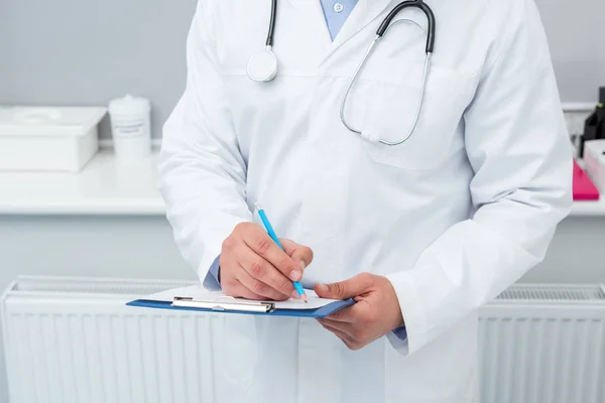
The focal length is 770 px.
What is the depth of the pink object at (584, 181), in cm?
159.3
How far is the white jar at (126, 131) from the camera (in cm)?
182.1
